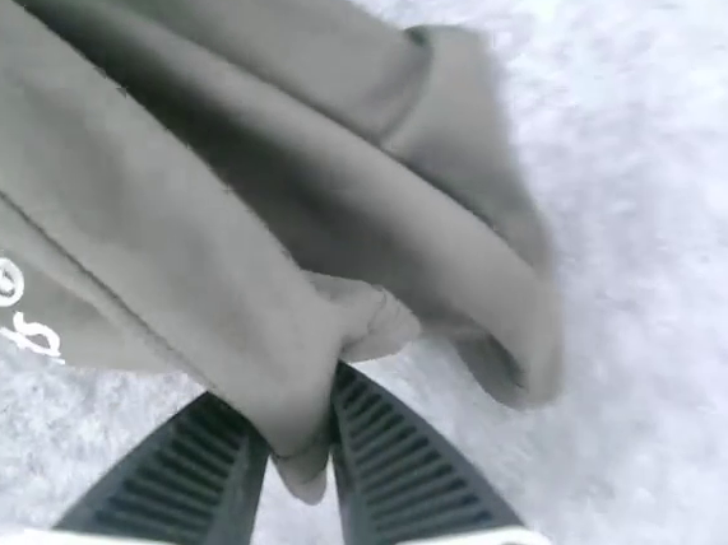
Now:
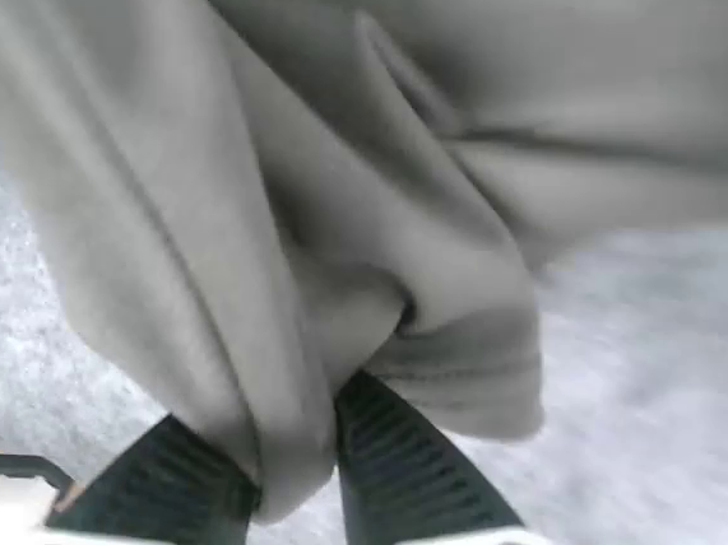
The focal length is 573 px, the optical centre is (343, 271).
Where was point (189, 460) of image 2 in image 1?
on the gripper
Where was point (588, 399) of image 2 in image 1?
[317, 527]
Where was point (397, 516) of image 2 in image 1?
on the gripper
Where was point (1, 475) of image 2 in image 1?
out of view
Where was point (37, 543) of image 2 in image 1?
on the gripper
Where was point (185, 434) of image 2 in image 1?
on the gripper
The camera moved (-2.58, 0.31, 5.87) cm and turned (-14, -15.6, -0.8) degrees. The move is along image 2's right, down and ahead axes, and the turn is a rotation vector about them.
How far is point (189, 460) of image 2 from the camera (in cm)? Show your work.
Same point in image 1: it moves with the camera, so can't triangulate
Depth ≈ 9.4 cm
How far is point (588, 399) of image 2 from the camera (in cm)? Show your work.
Same point in image 1: (317, 527)
Lens distortion: small
Corrected for the turn = (317, 527) rotated by (14, 15.6, 0.8) degrees = (470, 377)
Parallax in x = 470 - 588 = -118 px
Pixels from centre = 470 - 343 = 127 px
Depth = (focal length * move right - pixels from centre * move ahead) / parallax = (573 * (-2.58) - 127 * 5.87) / (-118) = (-1478.34 - 745.49) / (-118) = -2223.83 / (-118) = 18.8 cm
